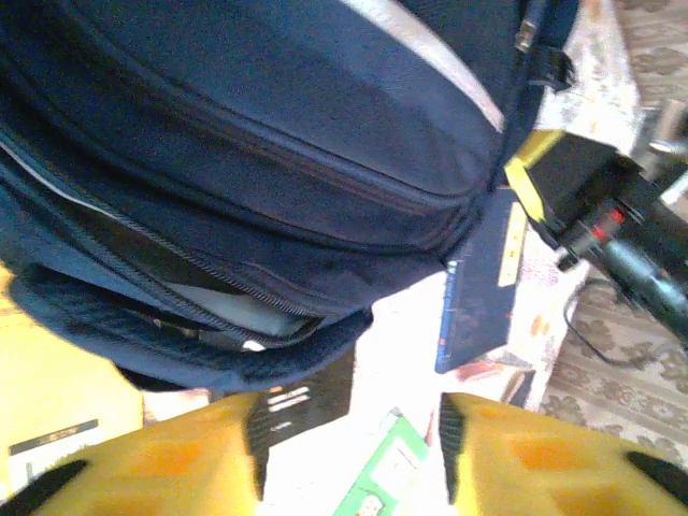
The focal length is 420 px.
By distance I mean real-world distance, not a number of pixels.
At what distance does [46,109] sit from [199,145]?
41 mm

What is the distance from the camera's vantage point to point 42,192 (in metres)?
0.11

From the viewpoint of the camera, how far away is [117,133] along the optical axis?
12.1 cm

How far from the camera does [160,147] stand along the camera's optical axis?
129 mm

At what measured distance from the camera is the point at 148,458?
0.07m

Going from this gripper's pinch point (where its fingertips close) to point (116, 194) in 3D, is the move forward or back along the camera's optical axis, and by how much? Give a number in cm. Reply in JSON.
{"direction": "forward", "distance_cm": 2.9}

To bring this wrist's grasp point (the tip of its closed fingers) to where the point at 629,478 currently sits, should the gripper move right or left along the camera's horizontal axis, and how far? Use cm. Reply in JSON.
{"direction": "right", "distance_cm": 3.7}

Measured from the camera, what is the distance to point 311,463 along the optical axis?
0.33m

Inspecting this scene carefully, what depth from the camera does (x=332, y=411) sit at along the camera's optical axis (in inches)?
12.66

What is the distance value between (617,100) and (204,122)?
2.167ft

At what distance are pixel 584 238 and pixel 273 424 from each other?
0.23 m

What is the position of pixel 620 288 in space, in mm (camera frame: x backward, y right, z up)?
(-272, 179, -20)

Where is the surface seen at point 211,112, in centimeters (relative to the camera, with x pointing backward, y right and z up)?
(-13.0, -4.3, 4.6)

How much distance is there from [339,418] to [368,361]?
5.1 cm

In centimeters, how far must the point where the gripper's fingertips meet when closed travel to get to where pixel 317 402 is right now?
22.5

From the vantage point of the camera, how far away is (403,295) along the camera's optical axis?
0.36m

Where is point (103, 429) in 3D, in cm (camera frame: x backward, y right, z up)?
(-20.0, -11.8, -8.2)

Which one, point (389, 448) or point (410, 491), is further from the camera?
point (410, 491)

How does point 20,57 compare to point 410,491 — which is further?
point 410,491

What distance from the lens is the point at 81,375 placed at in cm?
18.7

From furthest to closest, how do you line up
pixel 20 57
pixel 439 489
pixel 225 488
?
pixel 439 489 > pixel 20 57 > pixel 225 488

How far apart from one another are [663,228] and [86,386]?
12.86 inches

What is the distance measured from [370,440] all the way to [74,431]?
0.25 m

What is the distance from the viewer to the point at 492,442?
6.7 cm

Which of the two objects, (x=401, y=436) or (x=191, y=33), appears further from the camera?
(x=401, y=436)

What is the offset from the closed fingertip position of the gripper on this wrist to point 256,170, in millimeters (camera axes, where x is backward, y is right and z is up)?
(-55, -34, 66)

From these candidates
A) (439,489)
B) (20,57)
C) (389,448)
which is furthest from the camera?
(439,489)
